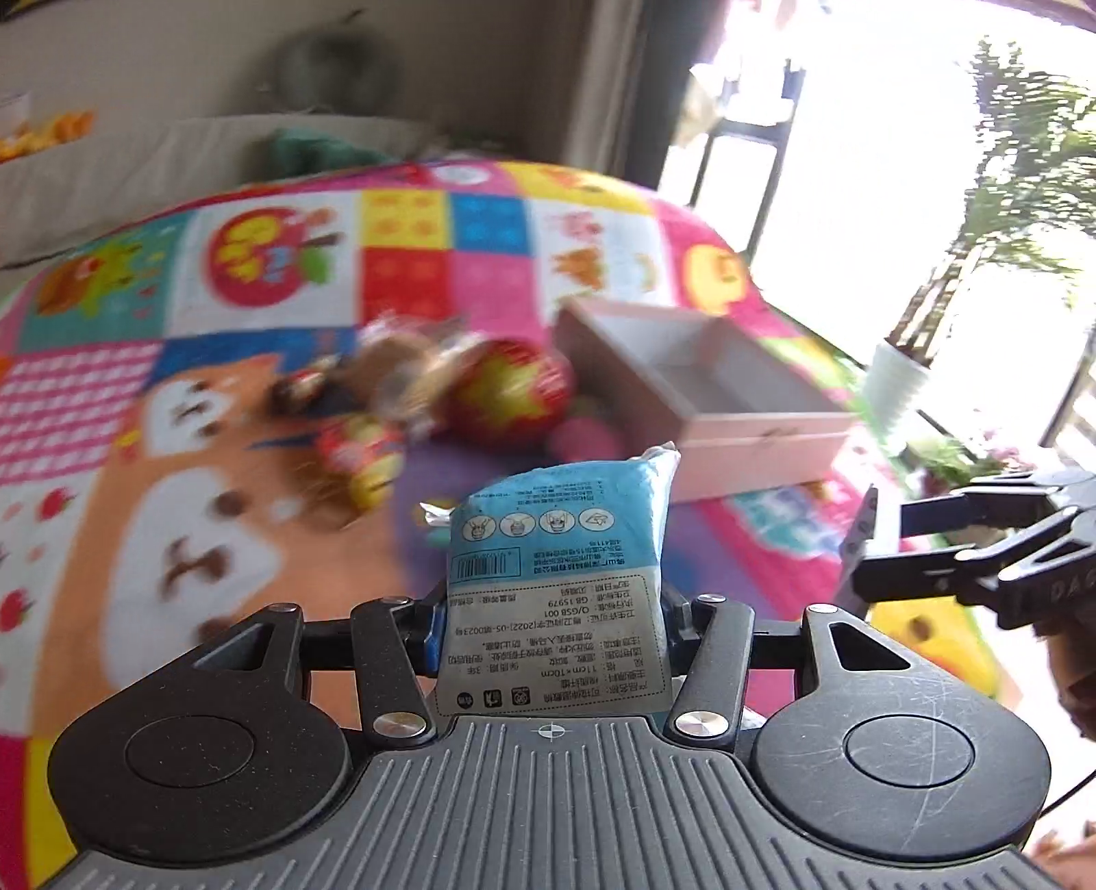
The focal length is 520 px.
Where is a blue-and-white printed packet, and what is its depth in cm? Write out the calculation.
Location: (555, 548)
Edge pixels: (447, 576), (660, 584)
Apparent size = sqrt((660 - 447)**2 + (584 - 576)**2) = 213 px
Real size ~ 4.7 cm
Depth = focal length * real size / apparent size = 520 * 4.7 / 213 = 11.5 cm
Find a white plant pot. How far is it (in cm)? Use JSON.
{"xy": [891, 391], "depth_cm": 160.2}
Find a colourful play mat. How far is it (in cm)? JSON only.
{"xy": [240, 480], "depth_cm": 26.1}
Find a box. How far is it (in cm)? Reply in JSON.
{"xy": [754, 459], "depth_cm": 34.0}
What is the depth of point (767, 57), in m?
1.92
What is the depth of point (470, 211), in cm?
53.7
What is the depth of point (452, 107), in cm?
112.6
